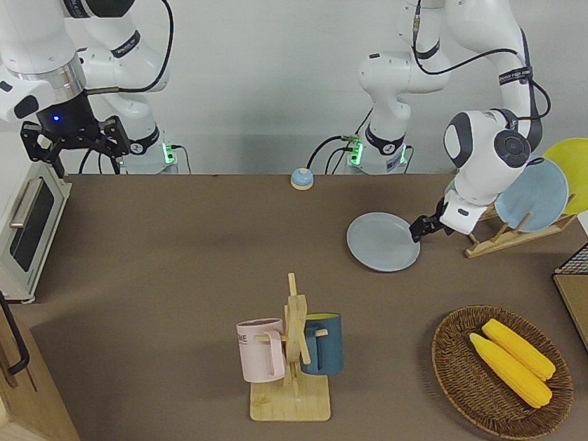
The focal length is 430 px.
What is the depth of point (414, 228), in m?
1.012
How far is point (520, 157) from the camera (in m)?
0.754
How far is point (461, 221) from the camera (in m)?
0.863
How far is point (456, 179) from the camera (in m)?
0.873
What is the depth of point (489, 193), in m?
0.822
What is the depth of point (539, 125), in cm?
82.8
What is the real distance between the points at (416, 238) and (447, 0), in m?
0.499
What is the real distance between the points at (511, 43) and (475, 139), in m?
0.198
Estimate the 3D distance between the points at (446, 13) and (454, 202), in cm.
36.7
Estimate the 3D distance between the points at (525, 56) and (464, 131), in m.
0.191
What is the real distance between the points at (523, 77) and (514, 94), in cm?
3.4
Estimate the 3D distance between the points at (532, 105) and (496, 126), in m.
0.125
